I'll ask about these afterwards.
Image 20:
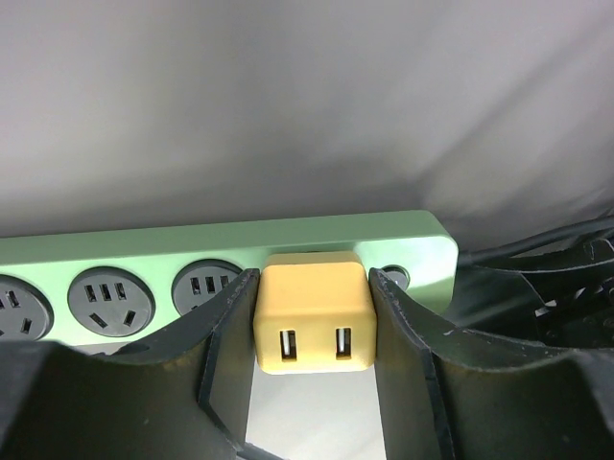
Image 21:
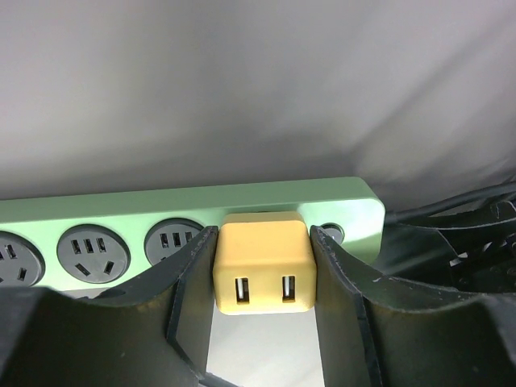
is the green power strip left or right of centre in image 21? right
